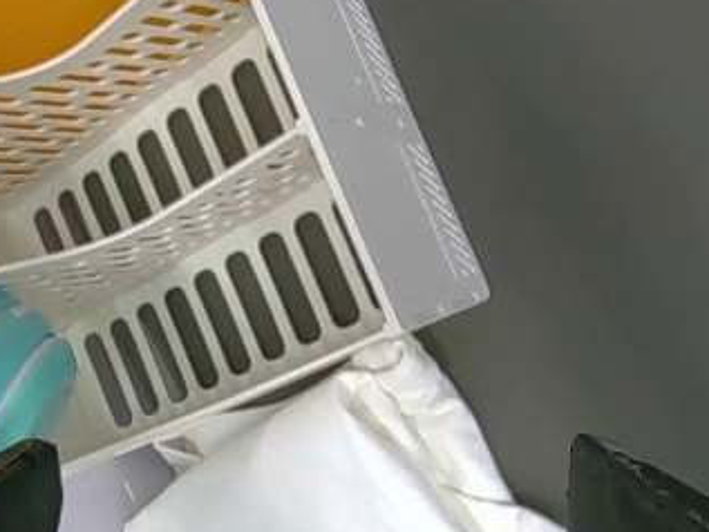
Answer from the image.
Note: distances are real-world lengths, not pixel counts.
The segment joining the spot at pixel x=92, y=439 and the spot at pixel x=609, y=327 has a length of 29.7 centimeters.
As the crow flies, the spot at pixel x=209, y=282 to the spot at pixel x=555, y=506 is 20.6 centimeters.
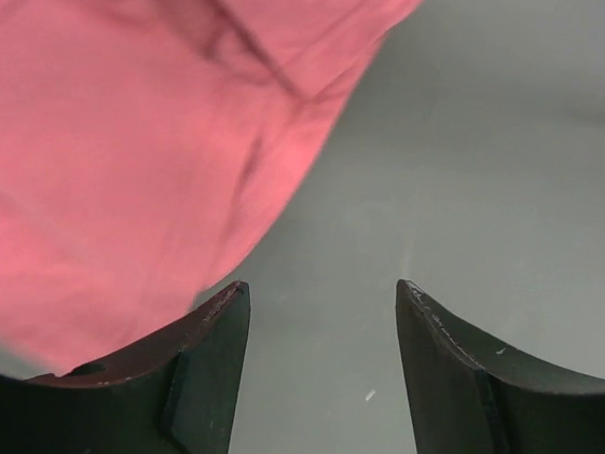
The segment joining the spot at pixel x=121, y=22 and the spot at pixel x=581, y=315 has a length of 31.6 centimeters.
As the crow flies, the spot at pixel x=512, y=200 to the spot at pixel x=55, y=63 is 25.8 centimeters.
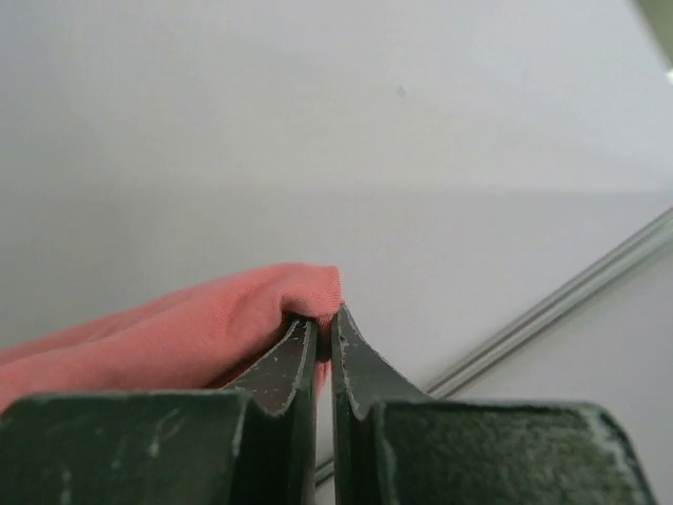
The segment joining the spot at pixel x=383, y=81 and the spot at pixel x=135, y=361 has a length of 39.9 centimeters.
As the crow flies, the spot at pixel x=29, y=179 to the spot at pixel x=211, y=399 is 51.2 centimeters.
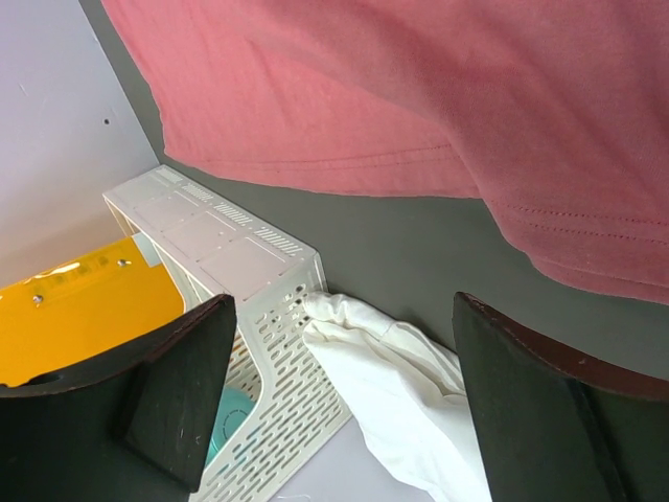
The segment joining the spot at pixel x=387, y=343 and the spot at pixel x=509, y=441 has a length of 21.6 centimeters.
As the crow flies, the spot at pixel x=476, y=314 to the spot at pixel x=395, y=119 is 11.8 centimeters.
